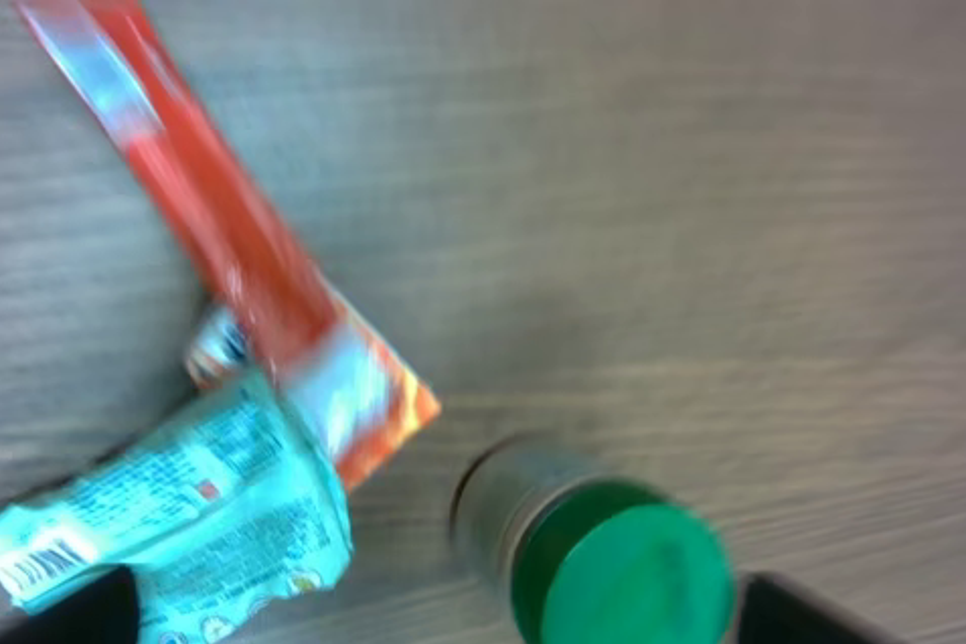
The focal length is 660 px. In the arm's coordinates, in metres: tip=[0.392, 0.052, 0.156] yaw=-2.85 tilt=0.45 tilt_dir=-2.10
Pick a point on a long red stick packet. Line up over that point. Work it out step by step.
Long red stick packet: pixel (365, 404)
Where the gripper would land: (317, 423)
Gap right in the picture ~ 0.018 m
Gap up in the picture ~ 0.003 m
Picture right, in the arm's axes = (cos(yaw), sin(yaw)) = (cos(-2.85), sin(-2.85)) = (-0.958, -0.287)
Picture up, in the arm's axes = (-sin(yaw), cos(yaw)) = (0.287, -0.958)
Move = gap right * picture right + gap up * picture up = 0.018 * (-0.958, -0.287) + 0.003 * (0.287, -0.958) = (-0.016, -0.008) m
New position = tip + move = (0.392, 0.052) + (-0.016, -0.008) = (0.376, 0.044) m
Length of the move = sqrt((-0.016)**2 + (-0.008)**2) = 0.018 m
Lined up to begin with (within 0.02 m)? 0.018 < 0.02, so yes
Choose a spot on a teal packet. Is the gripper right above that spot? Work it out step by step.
Teal packet: pixel (213, 507)
Where the gripper would land: (317, 423)
Gap right in the picture ~ -0.032 m
Gap up in the picture ~ -0.024 m
Picture right, in the arm's axes = (cos(yaw), sin(yaw)) = (cos(-2.85), sin(-2.85)) = (-0.958, -0.287)
Picture up, in the arm's axes = (-sin(yaw), cos(yaw)) = (0.287, -0.958)
Move = gap right * picture right + gap up * picture up = -0.032 * (-0.958, -0.287) + (-0.024) * (0.287, -0.958) = (0.024, 0.032) m
New position = tip + move = (0.392, 0.052) + (0.024, 0.032) = (0.416, 0.084) m
Length of the move = sqrt(0.024**2 + 0.032**2) = 0.040 m
Lined up (within 0.02 m)? 0.040 >= 0.02, so no
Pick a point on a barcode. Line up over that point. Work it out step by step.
Barcode: pixel (47, 564)
Where the gripper would land: (317, 423)
Gap right in the picture ~ -0.082 m
Gap up in the picture ~ -0.041 m
Picture right, in the arm's axes = (cos(yaw), sin(yaw)) = (cos(-2.85), sin(-2.85)) = (-0.958, -0.287)
Picture up, in the arm's axes = (-sin(yaw), cos(yaw)) = (0.287, -0.958)
Move = gap right * picture right + gap up * picture up = -0.082 * (-0.958, -0.287) + (-0.041) * (0.287, -0.958) = (0.067, 0.063) m
New position = tip + move = (0.392, 0.052) + (0.067, 0.063) = (0.459, 0.115) m
Length of the move = sqrt(0.067**2 + 0.063**2) = 0.092 m
Lined up to begin with (within 0.02 m)? 0.092 >= 0.02, so no
